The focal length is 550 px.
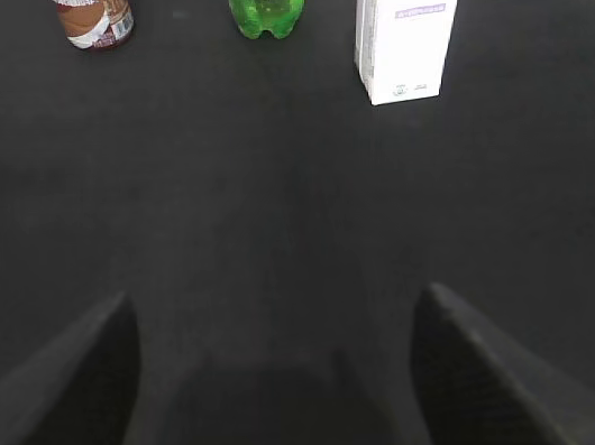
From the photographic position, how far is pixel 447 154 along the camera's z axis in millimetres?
355

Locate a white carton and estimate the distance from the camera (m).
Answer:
(406, 30), 0.342 m

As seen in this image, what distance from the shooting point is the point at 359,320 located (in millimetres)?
293

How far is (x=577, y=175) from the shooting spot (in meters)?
0.343

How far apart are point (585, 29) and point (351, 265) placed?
0.892 feet

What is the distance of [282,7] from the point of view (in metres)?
0.414

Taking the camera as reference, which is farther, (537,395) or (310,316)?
(310,316)

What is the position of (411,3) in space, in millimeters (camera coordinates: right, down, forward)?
(67, -129, 328)

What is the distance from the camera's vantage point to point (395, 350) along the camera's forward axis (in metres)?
0.284

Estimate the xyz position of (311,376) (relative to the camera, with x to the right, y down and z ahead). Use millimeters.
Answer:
(7, 77, 277)

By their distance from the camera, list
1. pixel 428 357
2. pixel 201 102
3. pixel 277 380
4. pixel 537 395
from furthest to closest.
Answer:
pixel 201 102, pixel 277 380, pixel 428 357, pixel 537 395

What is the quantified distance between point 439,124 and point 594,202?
10.3cm

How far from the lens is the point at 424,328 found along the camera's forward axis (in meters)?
0.108

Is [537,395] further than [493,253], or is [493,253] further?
[493,253]

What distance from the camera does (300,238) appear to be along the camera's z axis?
1.059 feet

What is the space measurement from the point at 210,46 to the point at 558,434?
15.86 inches

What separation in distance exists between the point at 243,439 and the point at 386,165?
7.28 inches

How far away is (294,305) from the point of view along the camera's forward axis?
0.299m
